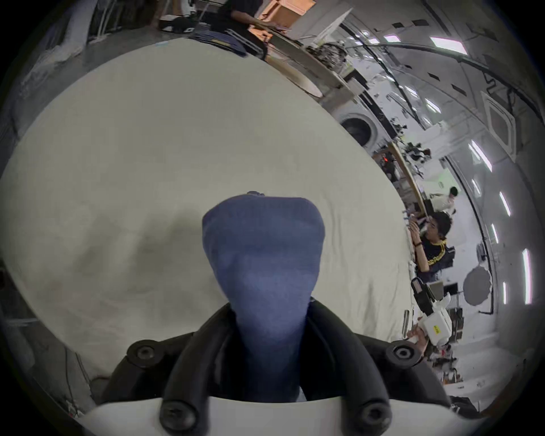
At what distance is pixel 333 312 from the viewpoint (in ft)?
1.019

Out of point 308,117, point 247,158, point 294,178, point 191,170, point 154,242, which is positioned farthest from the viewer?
point 308,117

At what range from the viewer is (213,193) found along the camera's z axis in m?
0.232

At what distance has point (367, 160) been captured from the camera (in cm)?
86.1

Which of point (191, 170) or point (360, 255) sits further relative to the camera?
point (360, 255)

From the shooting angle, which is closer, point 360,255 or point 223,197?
point 223,197

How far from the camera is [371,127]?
3.837 ft

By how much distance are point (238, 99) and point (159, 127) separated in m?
0.225

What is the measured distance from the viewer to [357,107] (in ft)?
3.480

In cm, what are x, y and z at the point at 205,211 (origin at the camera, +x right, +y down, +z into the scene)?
(-9.5, -1.0, 21.6)

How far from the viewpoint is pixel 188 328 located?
152mm

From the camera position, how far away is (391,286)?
1.796 feet

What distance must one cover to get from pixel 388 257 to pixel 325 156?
0.515 meters

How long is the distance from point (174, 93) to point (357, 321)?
2.359 ft

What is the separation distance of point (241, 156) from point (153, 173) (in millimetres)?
159

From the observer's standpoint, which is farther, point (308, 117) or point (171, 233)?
point (308, 117)

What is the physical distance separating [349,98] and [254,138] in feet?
4.326

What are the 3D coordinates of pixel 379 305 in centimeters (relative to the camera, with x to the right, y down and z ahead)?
(38.8, 31.3, 44.7)

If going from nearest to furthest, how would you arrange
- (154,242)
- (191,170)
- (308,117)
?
(154,242), (191,170), (308,117)

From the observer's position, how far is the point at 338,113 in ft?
3.860

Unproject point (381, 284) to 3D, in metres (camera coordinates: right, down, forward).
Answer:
(0.403, 0.245, 0.484)

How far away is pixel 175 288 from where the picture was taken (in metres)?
0.162

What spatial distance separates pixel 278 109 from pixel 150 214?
0.455 m
